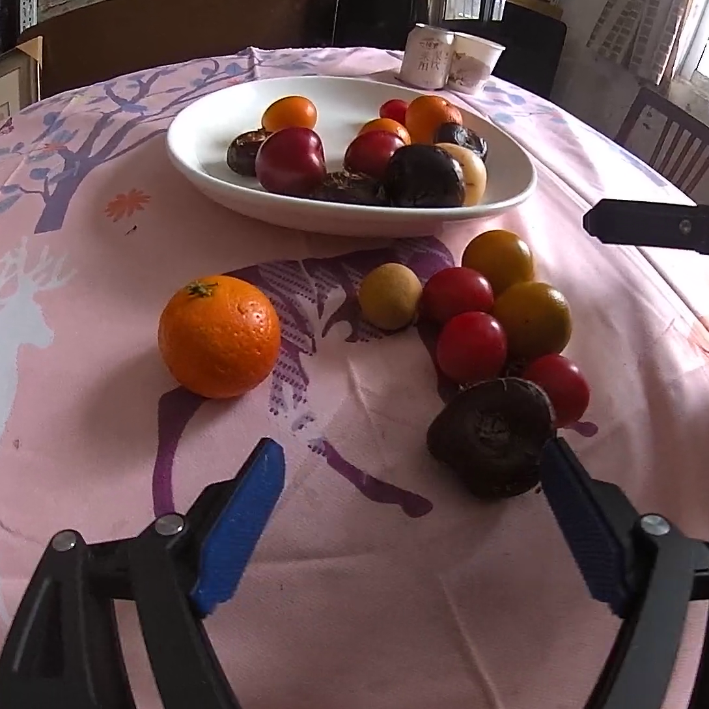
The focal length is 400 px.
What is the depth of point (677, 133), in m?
0.726
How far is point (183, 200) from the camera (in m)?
0.202
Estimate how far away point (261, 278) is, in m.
0.177
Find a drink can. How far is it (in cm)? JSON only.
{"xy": [428, 56], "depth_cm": 42.6}
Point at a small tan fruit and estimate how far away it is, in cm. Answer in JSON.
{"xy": [390, 295], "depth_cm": 16.5}
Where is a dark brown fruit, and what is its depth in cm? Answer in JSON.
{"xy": [493, 437], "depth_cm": 12.7}
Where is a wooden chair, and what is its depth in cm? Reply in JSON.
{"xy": [672, 141], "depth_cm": 74.8}
